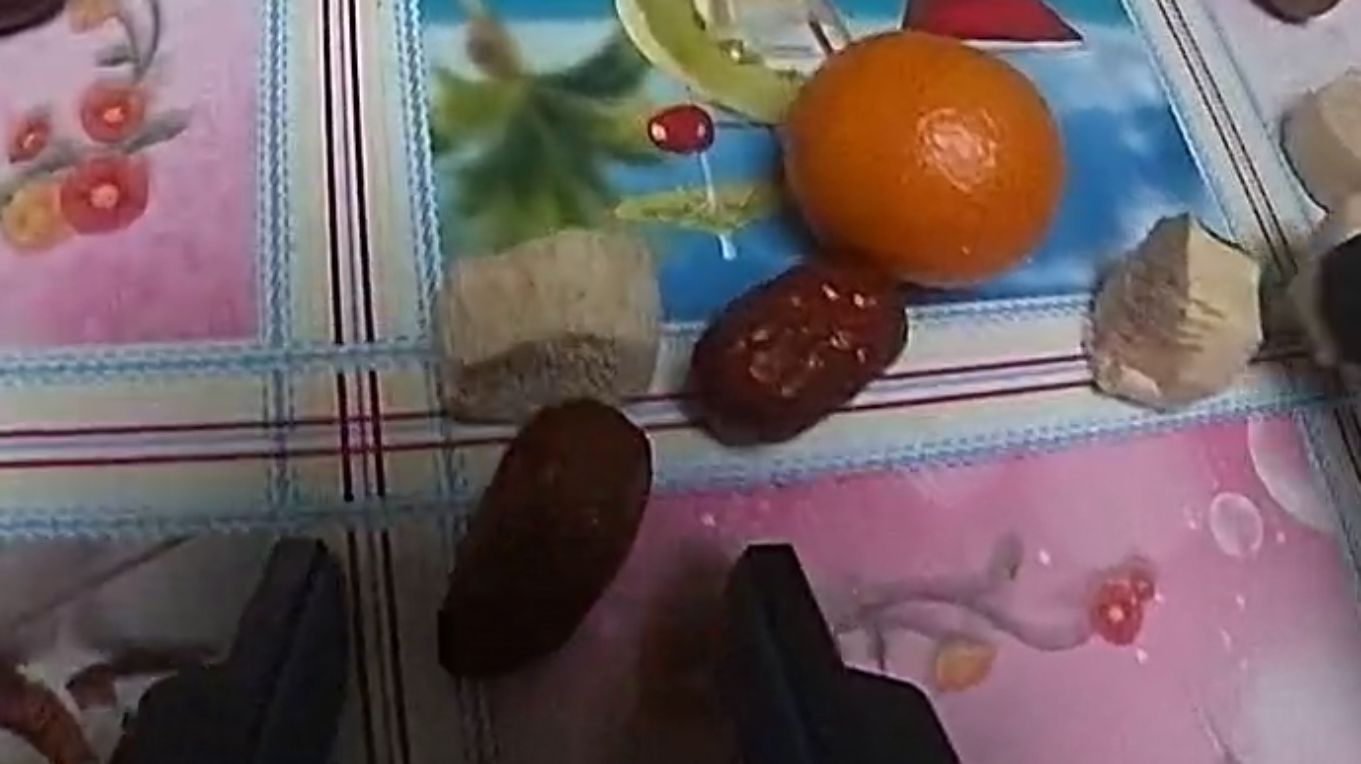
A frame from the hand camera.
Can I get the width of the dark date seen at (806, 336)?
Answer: about 0.017 metres
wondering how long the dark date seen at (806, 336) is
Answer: about 0.028 metres
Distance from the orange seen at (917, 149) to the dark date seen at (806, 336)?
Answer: about 0.025 metres
